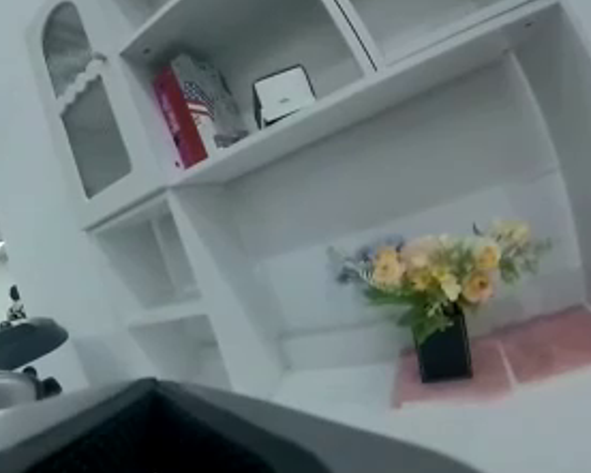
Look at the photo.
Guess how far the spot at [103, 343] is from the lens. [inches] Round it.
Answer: I'd say 42 in.
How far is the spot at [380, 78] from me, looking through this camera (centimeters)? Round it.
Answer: Roughly 45 cm from the viewpoint.
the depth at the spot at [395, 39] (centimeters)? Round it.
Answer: The spot at [395, 39] sits about 65 cm away.
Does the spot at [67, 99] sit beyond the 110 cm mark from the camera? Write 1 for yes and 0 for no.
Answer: 0
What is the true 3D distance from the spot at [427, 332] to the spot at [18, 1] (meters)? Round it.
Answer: It's about 1.93 m.
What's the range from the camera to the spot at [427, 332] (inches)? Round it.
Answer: I'd say 20 in.
